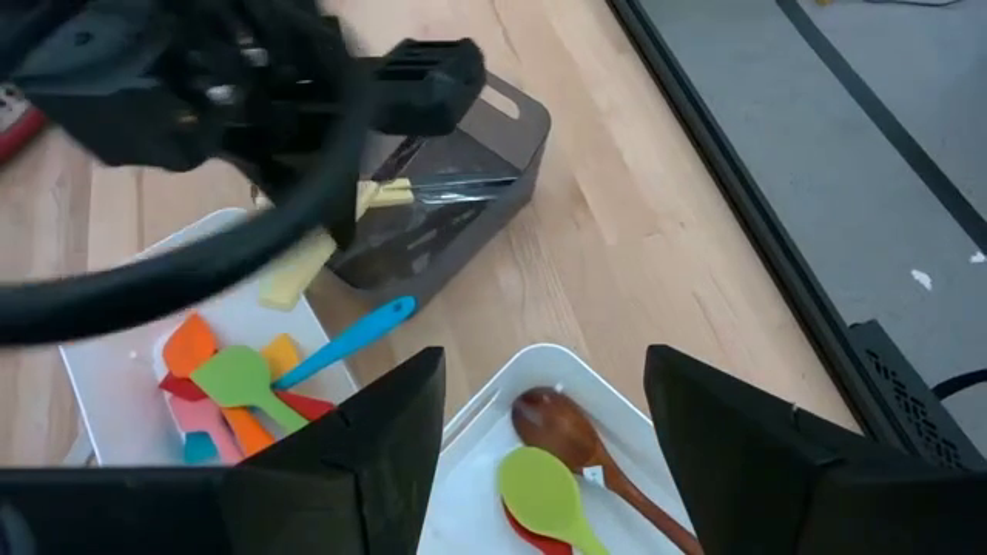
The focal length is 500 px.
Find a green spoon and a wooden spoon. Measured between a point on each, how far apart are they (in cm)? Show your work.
Green spoon: pixel (549, 486), depth ≈ 30.2 cm
Wooden spoon: pixel (579, 440), depth ≈ 31.7 cm
Difference in the image plane ≈ 3.1 cm
Depth difference = 31.7 - 30.2 = 1.5 cm
Total distance = √(difference in the image plane² + depth difference²) = √(3.1² + 1.5²) = 3.4 cm
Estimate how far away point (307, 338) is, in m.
0.38
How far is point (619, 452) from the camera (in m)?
0.31
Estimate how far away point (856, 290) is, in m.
1.25
